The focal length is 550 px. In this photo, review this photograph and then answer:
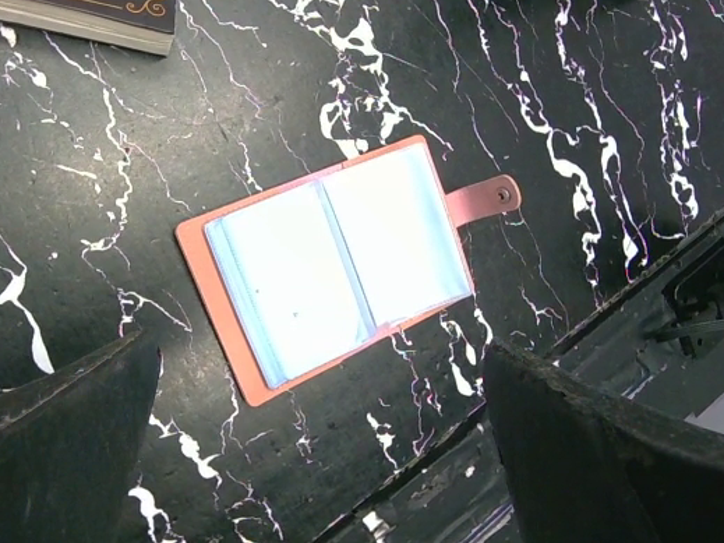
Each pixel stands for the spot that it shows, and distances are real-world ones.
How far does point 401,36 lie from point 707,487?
31.4cm

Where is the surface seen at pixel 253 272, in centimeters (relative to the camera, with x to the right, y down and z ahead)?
(-5.7, 0.1, 28.2)

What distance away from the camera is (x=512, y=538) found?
0.38 meters

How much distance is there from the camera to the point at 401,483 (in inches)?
13.40

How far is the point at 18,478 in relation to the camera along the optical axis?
7.9cm

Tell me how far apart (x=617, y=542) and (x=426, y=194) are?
251 millimetres

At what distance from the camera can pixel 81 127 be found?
25.1cm

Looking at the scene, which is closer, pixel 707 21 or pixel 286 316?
pixel 286 316

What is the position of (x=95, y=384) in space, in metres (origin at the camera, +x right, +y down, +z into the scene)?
(-0.053, 0.023, 0.106)

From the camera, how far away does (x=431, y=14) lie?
13.39 inches

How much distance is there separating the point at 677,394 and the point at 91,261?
17.53 inches

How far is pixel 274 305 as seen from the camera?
28.8cm

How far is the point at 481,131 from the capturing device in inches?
14.16

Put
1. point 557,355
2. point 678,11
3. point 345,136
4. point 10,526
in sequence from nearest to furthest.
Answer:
point 10,526 < point 345,136 < point 557,355 < point 678,11

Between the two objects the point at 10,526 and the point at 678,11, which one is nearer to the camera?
the point at 10,526

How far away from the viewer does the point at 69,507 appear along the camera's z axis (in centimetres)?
9.4

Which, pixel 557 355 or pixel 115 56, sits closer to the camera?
pixel 115 56

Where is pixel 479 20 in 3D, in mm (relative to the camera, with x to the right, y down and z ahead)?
(75, -161, 357)

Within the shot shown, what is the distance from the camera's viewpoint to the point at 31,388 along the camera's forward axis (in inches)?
3.88

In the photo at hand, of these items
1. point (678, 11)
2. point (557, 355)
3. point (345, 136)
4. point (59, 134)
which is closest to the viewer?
point (59, 134)

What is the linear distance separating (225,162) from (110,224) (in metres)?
0.07

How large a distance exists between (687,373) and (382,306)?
29.6 centimetres

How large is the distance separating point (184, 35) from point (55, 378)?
0.22m
